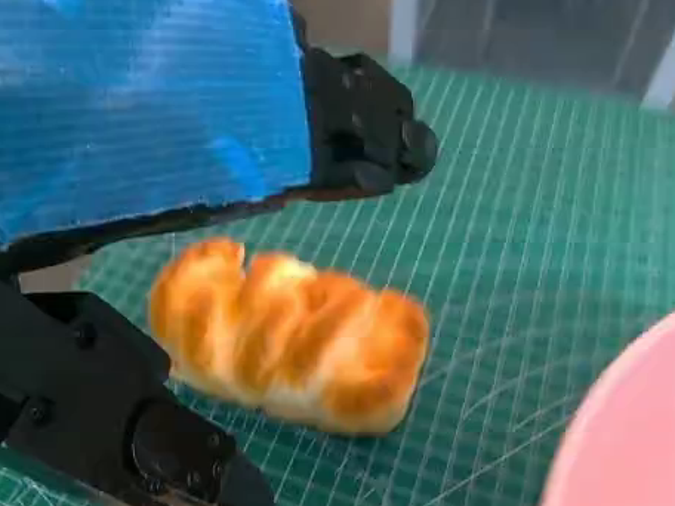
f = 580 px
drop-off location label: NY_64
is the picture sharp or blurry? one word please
blurry
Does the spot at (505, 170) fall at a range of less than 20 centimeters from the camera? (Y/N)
N
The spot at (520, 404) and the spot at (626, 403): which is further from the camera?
The spot at (520, 404)
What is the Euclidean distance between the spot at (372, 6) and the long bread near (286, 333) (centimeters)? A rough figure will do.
103 centimeters
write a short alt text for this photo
a golden-brown bread roll on a green cutting mat beneath a black and blue robot gripper.
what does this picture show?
a robot gripper with black jaws and a blue covering is over a browned piece of bread on a green gridded mat, with part of something pink at the right edge.
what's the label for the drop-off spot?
it's NY_64
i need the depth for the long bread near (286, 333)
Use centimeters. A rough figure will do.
21 centimeters
